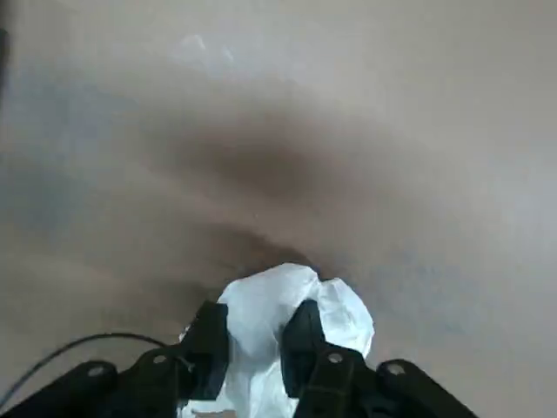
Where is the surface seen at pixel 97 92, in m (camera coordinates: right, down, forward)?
(-0.088, -0.057, 0.159)

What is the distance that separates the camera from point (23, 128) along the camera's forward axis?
16.2cm

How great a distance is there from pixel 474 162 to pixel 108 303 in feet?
0.717

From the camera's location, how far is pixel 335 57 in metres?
0.160

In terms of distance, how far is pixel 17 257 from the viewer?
0.182m

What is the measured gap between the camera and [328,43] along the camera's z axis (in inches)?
6.21

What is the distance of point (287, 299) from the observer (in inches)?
5.43

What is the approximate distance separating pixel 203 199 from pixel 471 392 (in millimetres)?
220

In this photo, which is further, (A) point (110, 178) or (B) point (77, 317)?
(B) point (77, 317)

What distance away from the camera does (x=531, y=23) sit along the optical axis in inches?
6.29

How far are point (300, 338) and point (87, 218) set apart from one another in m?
0.132

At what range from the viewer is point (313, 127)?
0.555ft

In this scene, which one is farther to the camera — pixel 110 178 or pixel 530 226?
pixel 530 226

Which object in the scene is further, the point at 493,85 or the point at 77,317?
the point at 77,317

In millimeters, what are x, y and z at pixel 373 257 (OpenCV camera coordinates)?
(53, 26, 193)

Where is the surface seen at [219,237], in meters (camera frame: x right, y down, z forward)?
(-0.034, 0.013, 0.184)

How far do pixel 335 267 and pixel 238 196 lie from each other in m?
0.069

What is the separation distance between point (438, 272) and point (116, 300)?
0.618 feet

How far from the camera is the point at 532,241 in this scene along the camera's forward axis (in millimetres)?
195

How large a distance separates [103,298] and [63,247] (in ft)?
0.116

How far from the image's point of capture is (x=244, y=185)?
0.177 meters
